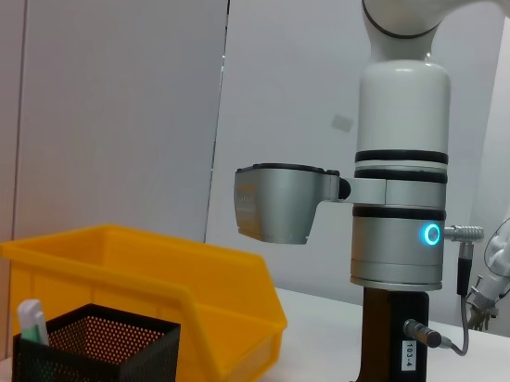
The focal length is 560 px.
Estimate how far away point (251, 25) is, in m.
0.841
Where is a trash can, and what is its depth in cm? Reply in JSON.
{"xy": [140, 286], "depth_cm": 42.9}
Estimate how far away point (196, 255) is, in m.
0.557
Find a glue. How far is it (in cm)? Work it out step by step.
Pixel: (32, 318)
Opposite edges: (27, 299), (36, 342)
Apparent span = √((36 - 27)² + (342 - 299)²) = 44 px
Real span ≈ 2.6 cm
Distance from the camera = focal length × real span / apparent span = 560 × 2.6 / 44 = 33.1 cm
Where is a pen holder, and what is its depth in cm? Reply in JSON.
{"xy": [93, 369], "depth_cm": 31.2}
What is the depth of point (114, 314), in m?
0.385
